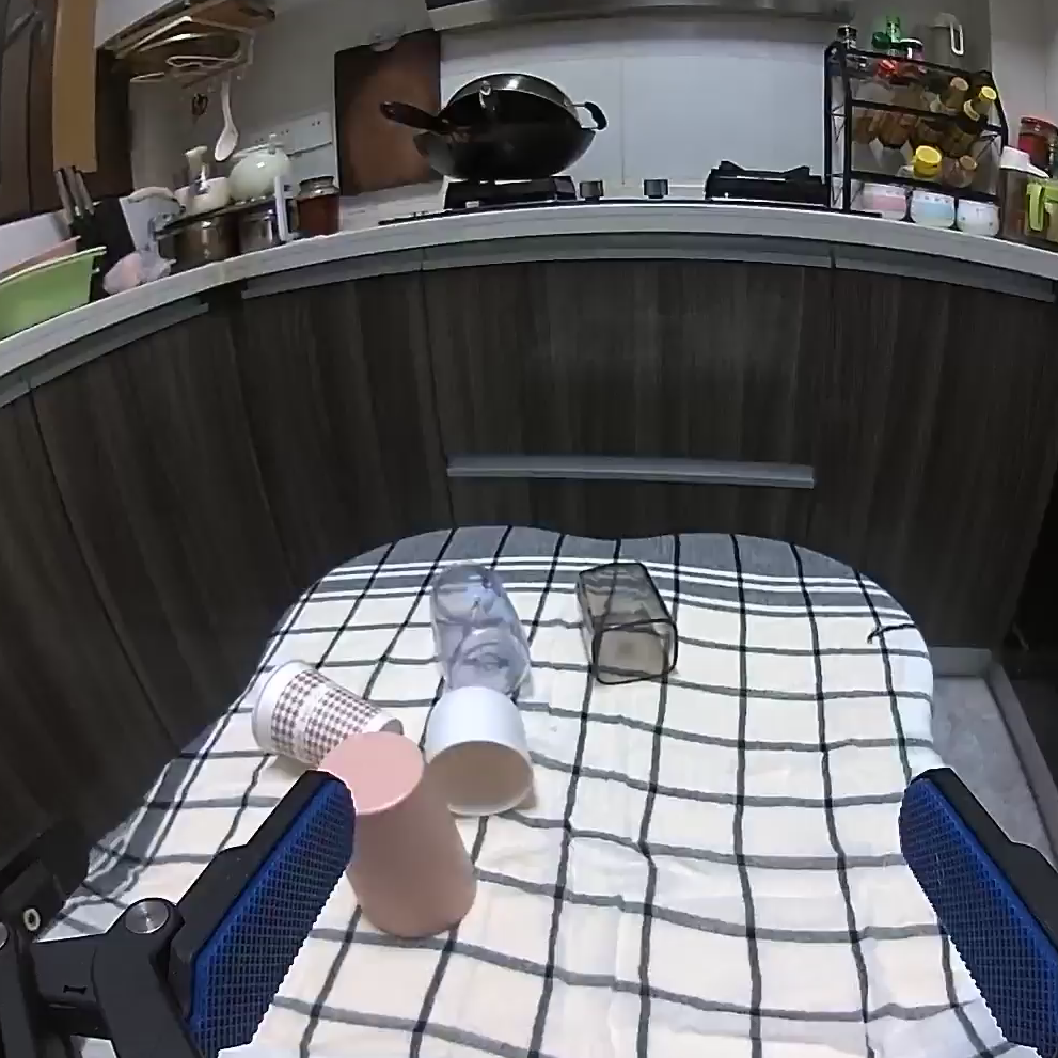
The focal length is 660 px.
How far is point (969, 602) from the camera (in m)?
1.069
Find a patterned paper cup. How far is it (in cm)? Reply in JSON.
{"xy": [305, 713], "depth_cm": 39.4}
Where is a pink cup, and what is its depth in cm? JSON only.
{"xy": [412, 872], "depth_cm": 29.6}
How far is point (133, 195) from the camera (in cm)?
96.1
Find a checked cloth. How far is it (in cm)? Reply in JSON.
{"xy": [697, 1008], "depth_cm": 28.8}
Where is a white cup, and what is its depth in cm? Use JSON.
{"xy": [477, 747], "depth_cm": 37.1}
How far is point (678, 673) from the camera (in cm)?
51.7
